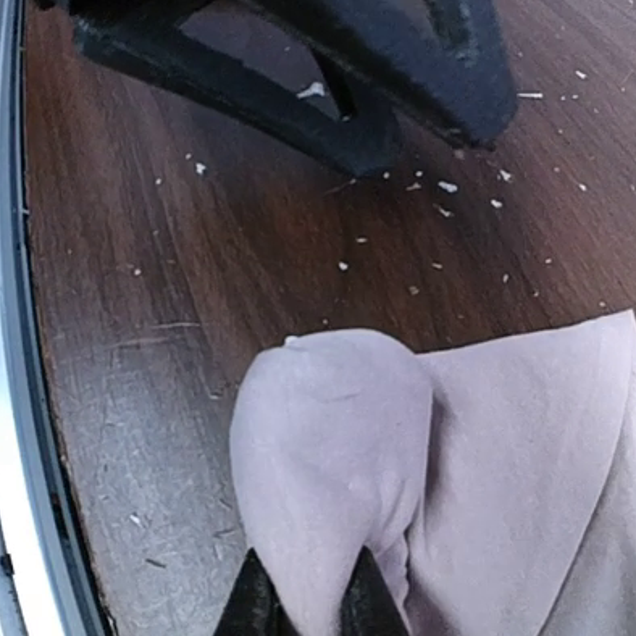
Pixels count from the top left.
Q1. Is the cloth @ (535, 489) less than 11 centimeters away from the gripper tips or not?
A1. Yep.

